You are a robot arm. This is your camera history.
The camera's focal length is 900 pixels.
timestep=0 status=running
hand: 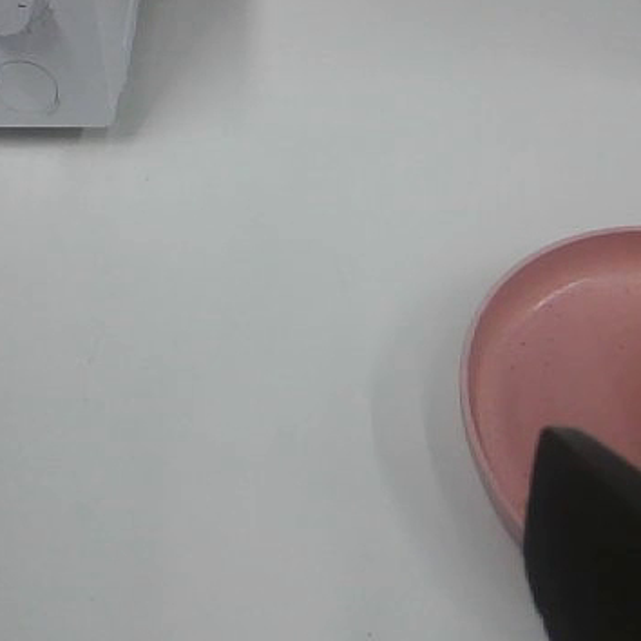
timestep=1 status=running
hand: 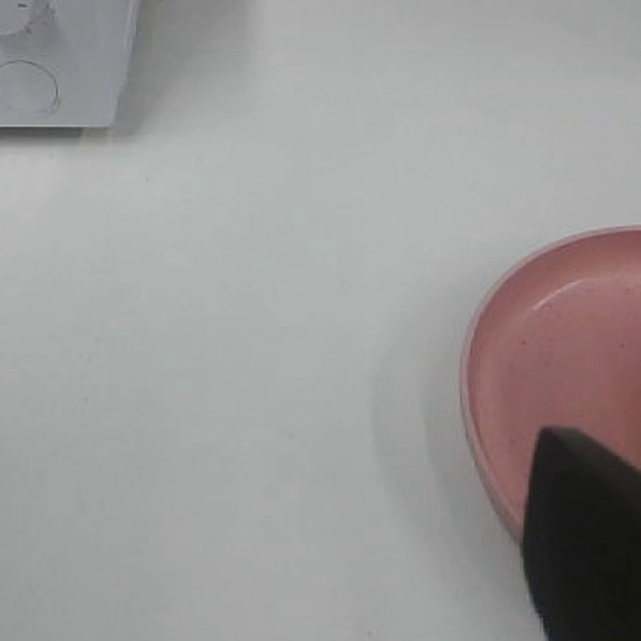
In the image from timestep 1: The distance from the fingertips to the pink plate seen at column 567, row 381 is 31 cm.
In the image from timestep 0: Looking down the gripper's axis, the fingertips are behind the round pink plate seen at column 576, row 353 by 26 cm.
